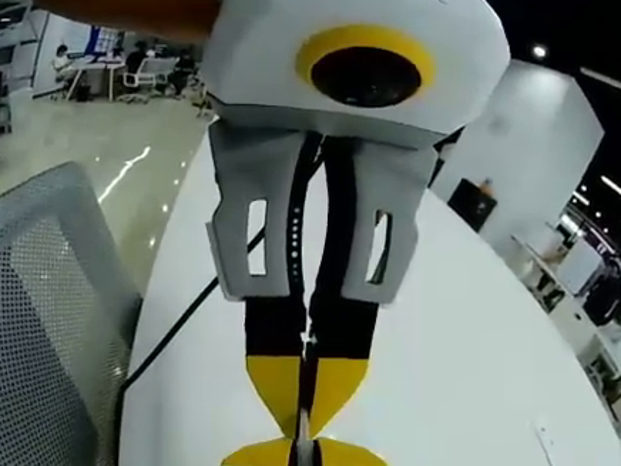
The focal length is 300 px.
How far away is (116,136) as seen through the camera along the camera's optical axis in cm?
291.0

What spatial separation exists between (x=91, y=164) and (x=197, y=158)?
2381 mm

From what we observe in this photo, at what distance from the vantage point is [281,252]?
0.117 metres

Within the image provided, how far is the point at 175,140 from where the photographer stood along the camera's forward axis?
3239mm

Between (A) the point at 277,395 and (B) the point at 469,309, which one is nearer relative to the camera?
(A) the point at 277,395

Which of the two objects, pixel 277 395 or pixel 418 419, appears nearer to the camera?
pixel 277 395

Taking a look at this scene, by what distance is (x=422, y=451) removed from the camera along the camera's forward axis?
240 mm

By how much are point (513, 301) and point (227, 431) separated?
90.1 cm

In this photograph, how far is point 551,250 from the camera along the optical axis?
1.933 meters

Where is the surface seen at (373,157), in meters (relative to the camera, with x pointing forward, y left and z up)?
(0.112, -0.024, 0.030)

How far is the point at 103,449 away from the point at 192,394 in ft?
0.313

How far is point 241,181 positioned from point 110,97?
564.7 cm

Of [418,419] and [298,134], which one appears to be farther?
[418,419]

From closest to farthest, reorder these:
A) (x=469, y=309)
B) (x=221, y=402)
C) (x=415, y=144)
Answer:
(x=415, y=144) < (x=221, y=402) < (x=469, y=309)

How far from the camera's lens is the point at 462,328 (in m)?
0.487

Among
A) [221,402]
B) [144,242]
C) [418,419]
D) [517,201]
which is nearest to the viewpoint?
[221,402]

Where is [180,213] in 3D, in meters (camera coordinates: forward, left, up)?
(0.440, 0.201, 0.037)

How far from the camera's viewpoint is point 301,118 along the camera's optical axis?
0.316ft

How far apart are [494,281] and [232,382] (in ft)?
2.846

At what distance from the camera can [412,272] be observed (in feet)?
1.918

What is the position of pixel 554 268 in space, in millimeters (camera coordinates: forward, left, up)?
(1787, -1917, -163)

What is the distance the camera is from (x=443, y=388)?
1.101ft

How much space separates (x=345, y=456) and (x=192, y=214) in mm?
429
